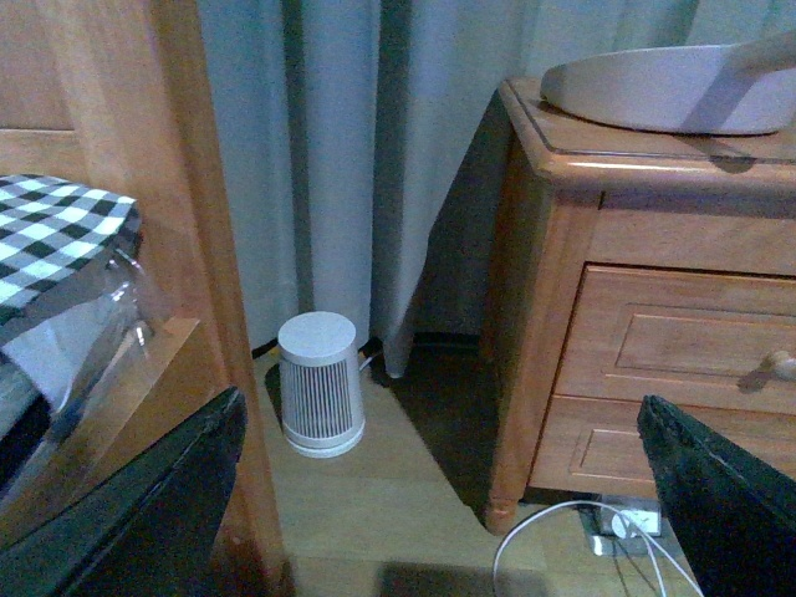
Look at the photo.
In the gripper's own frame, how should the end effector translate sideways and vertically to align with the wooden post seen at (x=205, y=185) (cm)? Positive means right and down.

-13.7, 2.8

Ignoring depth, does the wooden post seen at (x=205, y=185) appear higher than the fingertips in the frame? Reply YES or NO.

YES.

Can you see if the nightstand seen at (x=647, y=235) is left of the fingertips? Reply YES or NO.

NO.

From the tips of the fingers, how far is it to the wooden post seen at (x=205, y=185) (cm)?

28.8

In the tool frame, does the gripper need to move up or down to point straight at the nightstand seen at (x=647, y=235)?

down

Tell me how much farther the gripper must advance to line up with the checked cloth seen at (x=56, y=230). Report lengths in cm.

16.6

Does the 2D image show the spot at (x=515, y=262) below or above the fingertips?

Above.

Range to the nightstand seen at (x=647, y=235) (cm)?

39.0

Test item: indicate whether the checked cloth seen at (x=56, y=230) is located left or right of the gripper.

left

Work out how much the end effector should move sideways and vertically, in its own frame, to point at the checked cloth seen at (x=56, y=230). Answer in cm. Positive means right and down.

-18.8, 2.6

